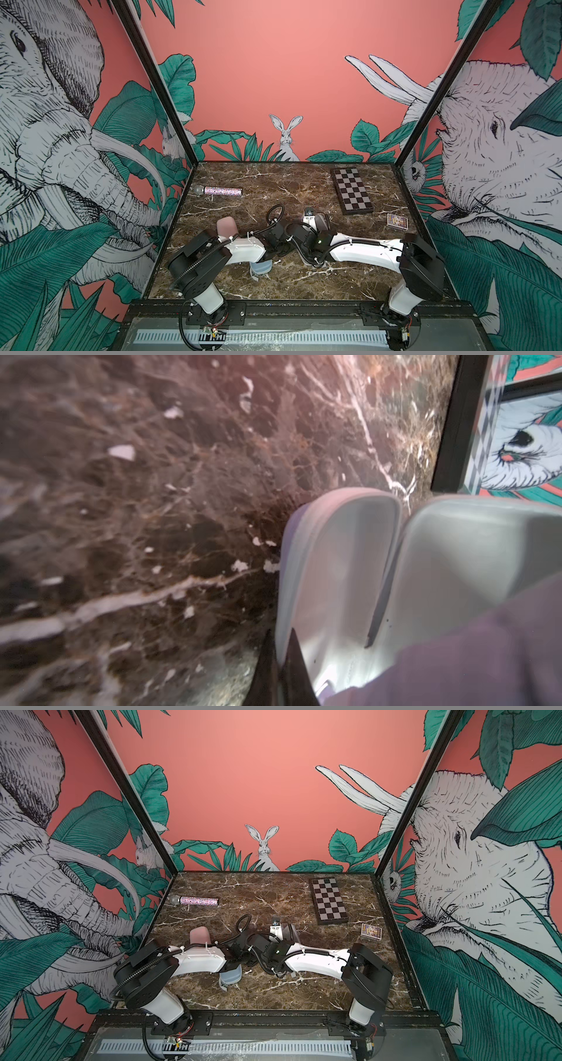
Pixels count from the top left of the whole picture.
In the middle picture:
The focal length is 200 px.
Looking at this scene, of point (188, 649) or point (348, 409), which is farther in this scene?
point (348, 409)

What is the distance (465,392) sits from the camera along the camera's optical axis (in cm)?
23.8

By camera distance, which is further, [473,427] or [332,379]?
[473,427]

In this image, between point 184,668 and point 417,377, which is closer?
point 184,668

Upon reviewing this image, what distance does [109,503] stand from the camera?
0.061 m

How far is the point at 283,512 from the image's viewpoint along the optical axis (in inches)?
4.16

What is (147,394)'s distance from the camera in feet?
0.205

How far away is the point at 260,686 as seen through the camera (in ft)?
0.201

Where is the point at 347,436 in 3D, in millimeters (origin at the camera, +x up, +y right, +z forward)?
(55, 48, 130)

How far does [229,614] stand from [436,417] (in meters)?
0.294

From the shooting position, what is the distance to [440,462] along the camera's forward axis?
249 mm

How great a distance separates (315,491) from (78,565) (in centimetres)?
10.6

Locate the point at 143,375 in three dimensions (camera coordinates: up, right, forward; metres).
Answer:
(0.044, -0.041, 0.061)

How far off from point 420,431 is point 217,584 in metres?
0.243

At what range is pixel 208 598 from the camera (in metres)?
0.086

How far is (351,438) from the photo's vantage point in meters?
0.134

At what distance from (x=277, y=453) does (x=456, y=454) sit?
264 millimetres
